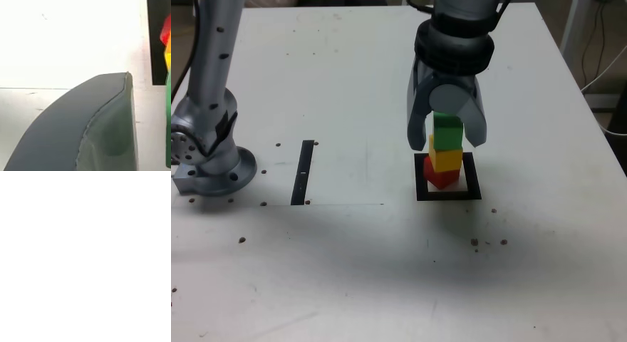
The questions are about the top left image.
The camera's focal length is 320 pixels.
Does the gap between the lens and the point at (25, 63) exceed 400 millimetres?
no
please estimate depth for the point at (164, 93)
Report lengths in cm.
about 24.4 centimetres
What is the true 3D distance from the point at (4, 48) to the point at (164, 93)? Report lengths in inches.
about 5.2 inches
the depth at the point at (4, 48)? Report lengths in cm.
about 27.0 centimetres
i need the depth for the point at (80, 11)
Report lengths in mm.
about 234 millimetres
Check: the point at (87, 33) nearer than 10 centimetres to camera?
no
